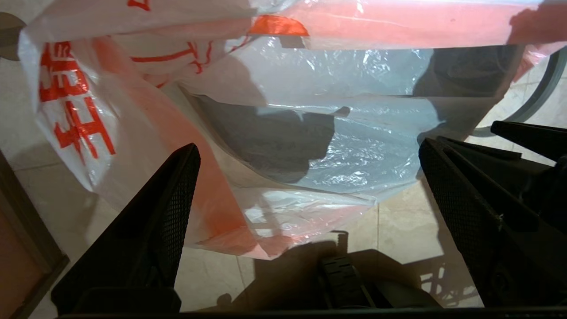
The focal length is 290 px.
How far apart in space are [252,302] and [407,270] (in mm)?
387

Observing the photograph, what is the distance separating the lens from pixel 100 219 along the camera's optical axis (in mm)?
508

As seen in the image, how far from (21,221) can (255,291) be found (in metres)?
0.448

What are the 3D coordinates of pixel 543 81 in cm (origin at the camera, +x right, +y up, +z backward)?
(50.8, 14.9, -54.9)

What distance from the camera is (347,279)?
526 mm

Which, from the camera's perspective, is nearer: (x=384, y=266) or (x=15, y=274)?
(x=15, y=274)

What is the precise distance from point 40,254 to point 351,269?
1.757ft

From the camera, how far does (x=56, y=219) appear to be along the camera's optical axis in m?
0.493

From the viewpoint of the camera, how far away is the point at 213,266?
604 mm

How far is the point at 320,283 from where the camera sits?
55.2 cm

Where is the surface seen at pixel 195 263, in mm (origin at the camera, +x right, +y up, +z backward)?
(-174, -212, -592)

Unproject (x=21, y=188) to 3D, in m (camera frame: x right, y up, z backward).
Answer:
(-0.414, -0.047, -0.466)

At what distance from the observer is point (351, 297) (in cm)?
50.2

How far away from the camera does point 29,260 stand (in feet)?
1.496

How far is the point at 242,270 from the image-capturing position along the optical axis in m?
0.621

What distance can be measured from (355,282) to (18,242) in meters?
0.554

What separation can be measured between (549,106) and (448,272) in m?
0.445

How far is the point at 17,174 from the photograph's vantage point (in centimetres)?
46.2

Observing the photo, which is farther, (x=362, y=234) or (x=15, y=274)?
(x=362, y=234)

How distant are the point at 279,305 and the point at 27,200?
0.540 meters
